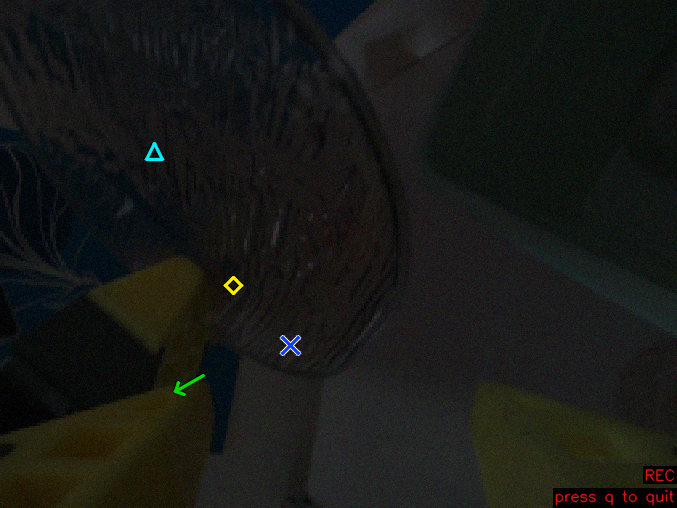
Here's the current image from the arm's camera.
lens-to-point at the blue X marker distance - 14.4 centimetres
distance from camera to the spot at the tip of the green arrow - 8.4 centimetres
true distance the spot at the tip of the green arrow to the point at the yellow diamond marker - 7.7 centimetres
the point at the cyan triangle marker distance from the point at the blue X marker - 8.4 centimetres
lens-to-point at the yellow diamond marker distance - 15.9 centimetres
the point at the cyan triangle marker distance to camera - 14.9 centimetres
